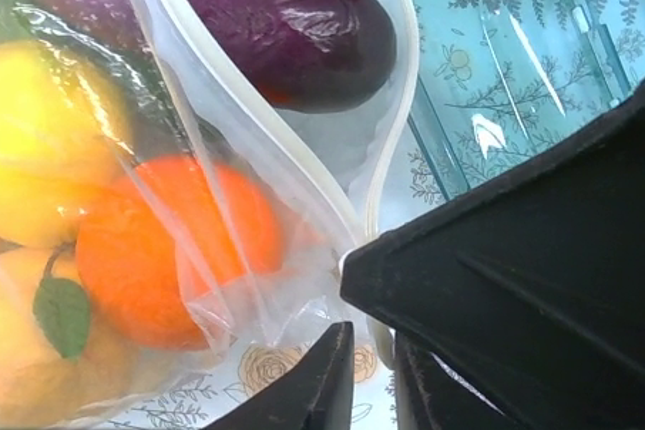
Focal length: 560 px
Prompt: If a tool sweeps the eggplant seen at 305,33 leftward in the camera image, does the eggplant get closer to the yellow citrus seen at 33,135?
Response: Yes.

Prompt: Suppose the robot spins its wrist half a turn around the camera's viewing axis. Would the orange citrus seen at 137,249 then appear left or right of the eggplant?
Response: Right.

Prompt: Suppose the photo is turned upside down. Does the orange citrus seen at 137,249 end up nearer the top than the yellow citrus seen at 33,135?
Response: Yes.

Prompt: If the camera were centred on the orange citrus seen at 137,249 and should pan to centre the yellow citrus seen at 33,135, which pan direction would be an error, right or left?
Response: Right.

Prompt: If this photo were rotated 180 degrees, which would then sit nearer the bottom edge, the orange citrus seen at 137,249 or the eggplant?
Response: The eggplant.

